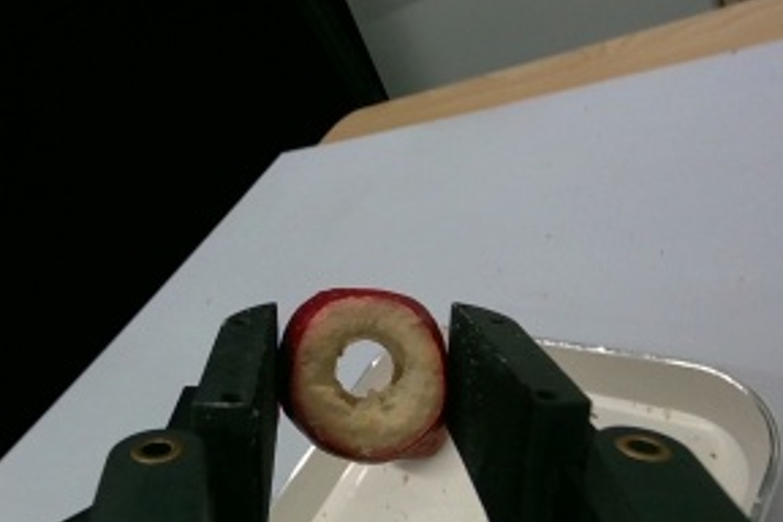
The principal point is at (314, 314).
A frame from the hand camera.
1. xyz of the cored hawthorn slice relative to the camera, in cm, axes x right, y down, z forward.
(0.9, 1.6, 8.1)
